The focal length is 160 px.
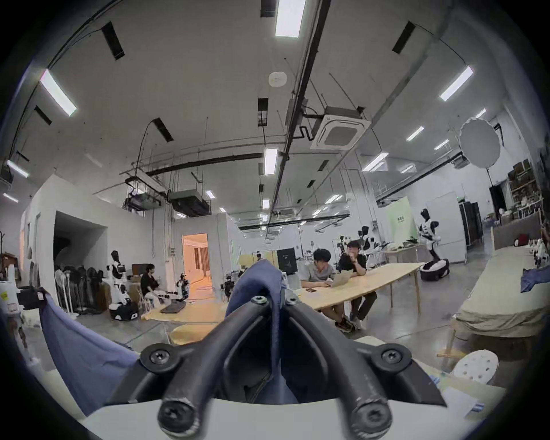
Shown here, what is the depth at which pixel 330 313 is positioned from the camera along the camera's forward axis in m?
1.797

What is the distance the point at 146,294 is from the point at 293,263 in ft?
22.174

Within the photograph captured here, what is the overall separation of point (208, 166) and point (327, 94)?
553.2cm

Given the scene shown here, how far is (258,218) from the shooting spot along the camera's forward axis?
33.478 ft

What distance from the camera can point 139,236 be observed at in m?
4.523

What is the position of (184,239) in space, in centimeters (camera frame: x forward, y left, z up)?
(607.5, 375.1, -79.9)

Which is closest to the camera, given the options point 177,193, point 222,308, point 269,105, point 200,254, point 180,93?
point 222,308

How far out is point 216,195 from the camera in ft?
30.885

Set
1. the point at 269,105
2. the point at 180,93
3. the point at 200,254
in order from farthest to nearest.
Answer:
the point at 200,254
the point at 269,105
the point at 180,93

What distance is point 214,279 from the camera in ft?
18.939

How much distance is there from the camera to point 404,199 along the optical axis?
3774 millimetres

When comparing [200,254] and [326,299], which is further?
[200,254]

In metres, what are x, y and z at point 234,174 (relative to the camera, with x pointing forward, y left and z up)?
(7.708, 1.991, 2.236)

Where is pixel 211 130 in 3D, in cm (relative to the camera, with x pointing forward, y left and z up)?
(458.8, 210.1, 296.2)

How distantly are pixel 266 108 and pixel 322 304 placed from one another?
198.06 inches

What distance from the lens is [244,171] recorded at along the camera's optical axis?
7.570 metres

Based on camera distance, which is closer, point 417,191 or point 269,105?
point 269,105

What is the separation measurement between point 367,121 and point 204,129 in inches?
183.49

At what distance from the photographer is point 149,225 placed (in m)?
5.145

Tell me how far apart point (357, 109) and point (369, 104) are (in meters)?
0.476

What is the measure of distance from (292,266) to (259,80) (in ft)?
25.855

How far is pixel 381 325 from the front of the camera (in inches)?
64.02

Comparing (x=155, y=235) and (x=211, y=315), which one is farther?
(x=155, y=235)
